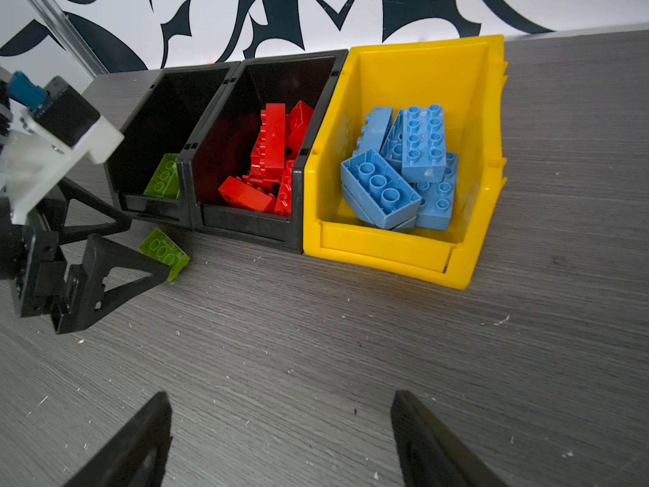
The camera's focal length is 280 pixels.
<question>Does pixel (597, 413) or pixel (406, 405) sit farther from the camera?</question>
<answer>The more distant is pixel (597, 413).</answer>
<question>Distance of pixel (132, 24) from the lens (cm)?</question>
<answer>Its depth is about 50.2 cm.</answer>
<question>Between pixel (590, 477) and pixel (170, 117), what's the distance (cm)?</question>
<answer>Roughly 47.0 cm.</answer>
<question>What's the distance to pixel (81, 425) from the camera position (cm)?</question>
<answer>Roughly 22.4 cm from the viewpoint.</answer>
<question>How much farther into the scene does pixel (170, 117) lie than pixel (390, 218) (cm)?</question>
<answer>Estimated 12.7 cm.</answer>
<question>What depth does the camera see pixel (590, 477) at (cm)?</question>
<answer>Roughly 17.5 cm from the viewpoint.</answer>
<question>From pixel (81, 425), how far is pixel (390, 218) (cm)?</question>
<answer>They're about 32.0 cm apart.</answer>
